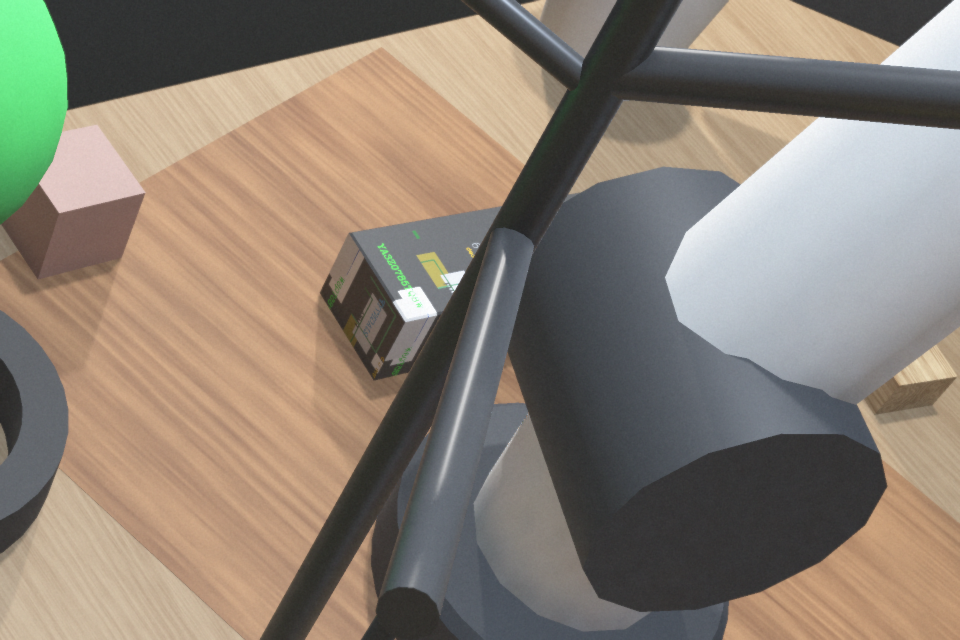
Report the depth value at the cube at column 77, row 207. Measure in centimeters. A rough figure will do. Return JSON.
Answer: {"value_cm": 66}
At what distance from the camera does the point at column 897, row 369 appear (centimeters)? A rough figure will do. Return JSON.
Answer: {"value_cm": 55}
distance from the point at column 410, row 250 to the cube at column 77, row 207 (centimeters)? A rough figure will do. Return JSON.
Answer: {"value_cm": 13}
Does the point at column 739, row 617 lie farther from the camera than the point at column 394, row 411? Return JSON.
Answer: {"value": true}
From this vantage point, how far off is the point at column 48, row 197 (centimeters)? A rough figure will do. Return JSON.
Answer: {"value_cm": 66}
